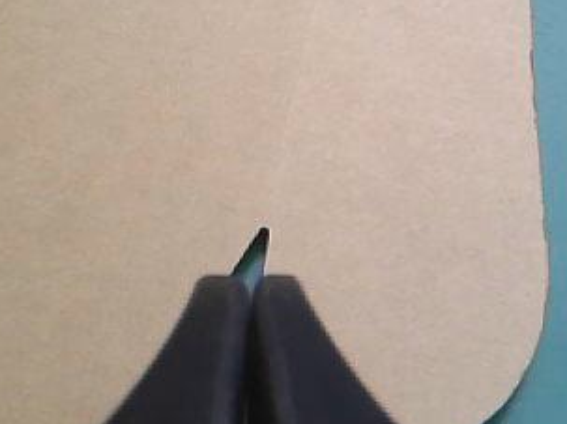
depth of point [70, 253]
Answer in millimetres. 322 mm.
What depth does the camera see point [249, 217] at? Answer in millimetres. 339 mm.
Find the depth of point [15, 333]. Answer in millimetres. 301 mm.
